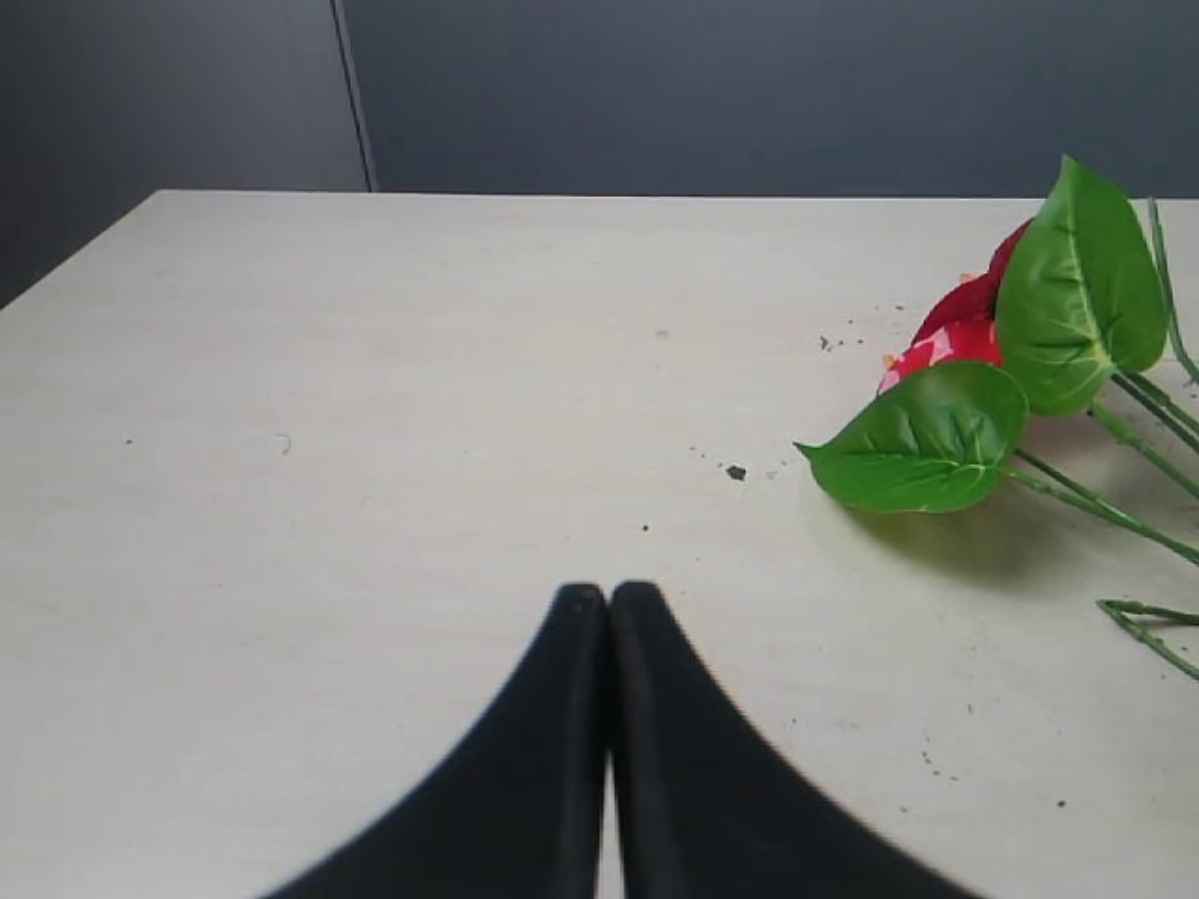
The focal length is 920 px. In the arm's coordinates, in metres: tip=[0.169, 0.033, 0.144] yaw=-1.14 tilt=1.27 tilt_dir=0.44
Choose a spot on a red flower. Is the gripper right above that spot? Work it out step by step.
Red flower: pixel (956, 319)
Spot straight below the gripper: below the picture
Error right in the picture: about 0.147 m
Error up in the picture: about 0.256 m
Picture right, in the arm's axes = (cos(yaw), sin(yaw)) = (cos(-1.14), sin(-1.14)) = (0.418, -0.909)
Picture up, in the arm's axes = (-sin(yaw), cos(yaw)) = (0.909, 0.418)
Move = error right * picture right + error up * picture up = 0.147 * (0.418, -0.909) + 0.256 * (0.909, 0.418) = (0.294, -0.027) m
Target = tip + move = (0.169, 0.033) + (0.294, -0.027) = (0.463, 0.006) m
Distance to move = sqrt(0.294^2 + (-0.027)^2) = 0.295 m
Lined up (within 0.02 m)? 0.295 >= 0.02, so no
